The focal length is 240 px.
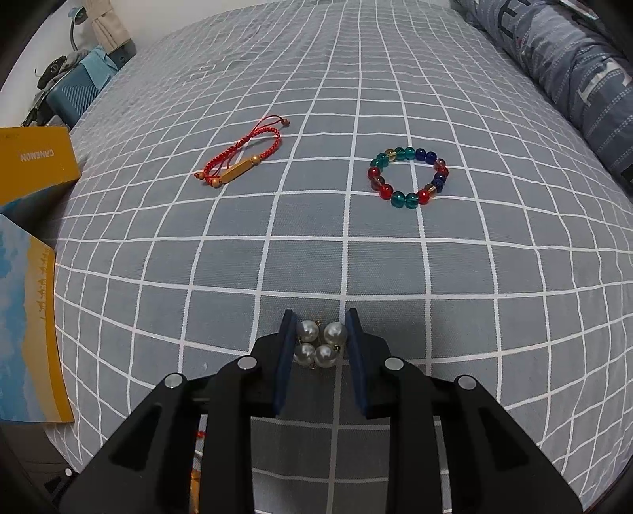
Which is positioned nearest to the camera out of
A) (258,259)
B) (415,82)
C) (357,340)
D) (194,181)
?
(357,340)

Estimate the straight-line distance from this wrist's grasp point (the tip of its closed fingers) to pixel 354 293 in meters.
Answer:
0.024

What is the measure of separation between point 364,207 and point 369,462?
16.0 cm

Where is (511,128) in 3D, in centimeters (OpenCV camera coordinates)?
(23.2, -15.9, 20.1)

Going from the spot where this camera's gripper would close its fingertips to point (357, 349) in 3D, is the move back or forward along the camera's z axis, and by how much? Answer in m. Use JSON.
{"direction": "back", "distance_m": 0.039}

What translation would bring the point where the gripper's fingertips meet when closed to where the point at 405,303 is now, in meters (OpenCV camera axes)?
(0.045, -0.011, 0.002)

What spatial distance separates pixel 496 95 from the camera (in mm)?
244

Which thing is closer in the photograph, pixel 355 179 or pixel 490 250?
pixel 490 250

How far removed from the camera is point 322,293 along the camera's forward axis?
0.137 metres

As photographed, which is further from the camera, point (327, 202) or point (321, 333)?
point (327, 202)

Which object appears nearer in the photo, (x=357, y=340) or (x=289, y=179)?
(x=357, y=340)

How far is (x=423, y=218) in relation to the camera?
0.153 meters

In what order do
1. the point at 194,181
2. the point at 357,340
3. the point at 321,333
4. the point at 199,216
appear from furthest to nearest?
the point at 194,181, the point at 199,216, the point at 321,333, the point at 357,340

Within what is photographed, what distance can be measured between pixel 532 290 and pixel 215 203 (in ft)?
0.805

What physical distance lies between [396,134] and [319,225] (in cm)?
12.2

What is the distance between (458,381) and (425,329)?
61mm

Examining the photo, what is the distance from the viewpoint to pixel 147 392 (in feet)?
0.381

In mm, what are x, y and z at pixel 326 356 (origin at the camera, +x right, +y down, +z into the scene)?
(1, 49, 114)

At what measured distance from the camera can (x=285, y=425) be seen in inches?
4.29

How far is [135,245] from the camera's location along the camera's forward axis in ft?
0.542

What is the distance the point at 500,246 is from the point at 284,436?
18.4 centimetres

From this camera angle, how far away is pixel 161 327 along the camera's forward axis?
5.31 inches

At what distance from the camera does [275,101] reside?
0.243 m

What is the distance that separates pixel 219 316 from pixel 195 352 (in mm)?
29

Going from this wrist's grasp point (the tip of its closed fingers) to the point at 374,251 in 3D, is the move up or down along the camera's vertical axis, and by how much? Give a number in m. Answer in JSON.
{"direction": "up", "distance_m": 0.040}

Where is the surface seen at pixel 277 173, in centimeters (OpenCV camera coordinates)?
(-3.6, -6.6, 18.1)

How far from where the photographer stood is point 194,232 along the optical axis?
163mm
